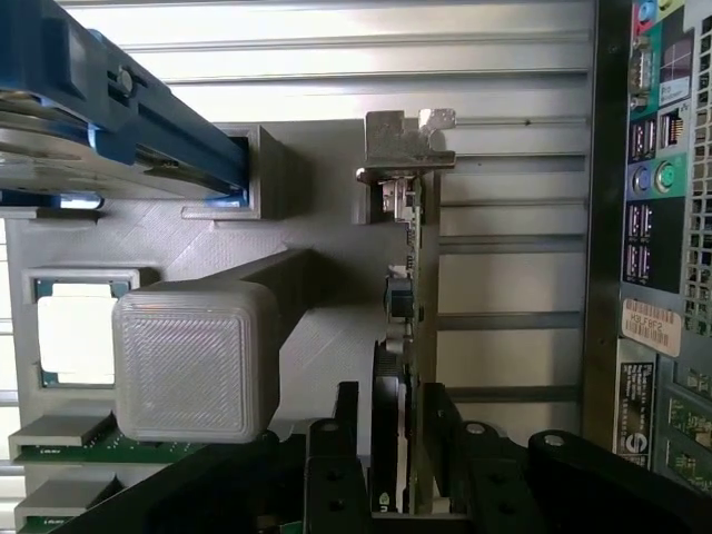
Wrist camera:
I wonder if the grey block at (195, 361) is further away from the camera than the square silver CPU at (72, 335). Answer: Nope.
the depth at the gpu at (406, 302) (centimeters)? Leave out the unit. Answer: 14.3
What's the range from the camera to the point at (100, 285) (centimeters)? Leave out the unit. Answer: 20.9
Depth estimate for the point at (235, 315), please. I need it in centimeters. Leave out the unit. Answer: 7.8
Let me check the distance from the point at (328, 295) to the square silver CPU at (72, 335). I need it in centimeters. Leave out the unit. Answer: 12.5
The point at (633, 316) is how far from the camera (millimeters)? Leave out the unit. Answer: 193
